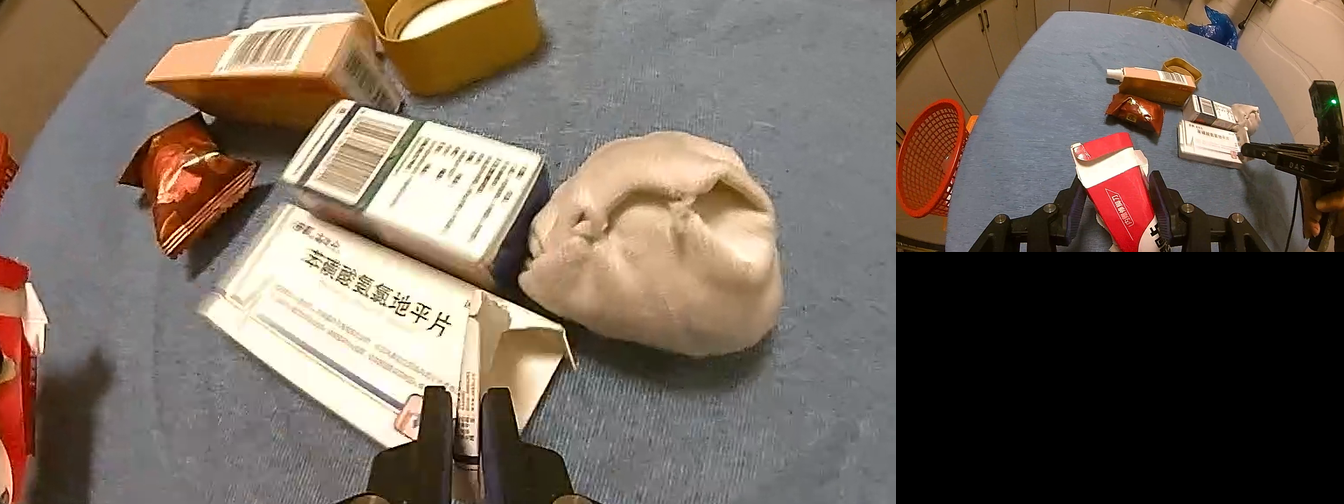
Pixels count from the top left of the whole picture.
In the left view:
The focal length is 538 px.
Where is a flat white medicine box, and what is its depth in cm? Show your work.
Pixel: (363, 316)
Endpoints: (333, 412), (431, 269)
Size in the image = sqrt((431 - 333)^2 + (412 - 269)^2) = 173 px
Real size ≈ 5.1 cm
Distance from the camera = focal length * real size / size in the image = 538 * 5.1 / 173 = 15.9 cm
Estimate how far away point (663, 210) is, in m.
0.11
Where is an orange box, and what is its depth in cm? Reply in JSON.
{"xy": [267, 70], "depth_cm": 17.1}
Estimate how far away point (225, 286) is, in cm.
17.9
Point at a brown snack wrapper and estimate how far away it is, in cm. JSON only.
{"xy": [187, 184], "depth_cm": 19.0}
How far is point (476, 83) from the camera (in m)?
0.20
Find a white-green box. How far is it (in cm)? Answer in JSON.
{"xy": [415, 184], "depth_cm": 14.8}
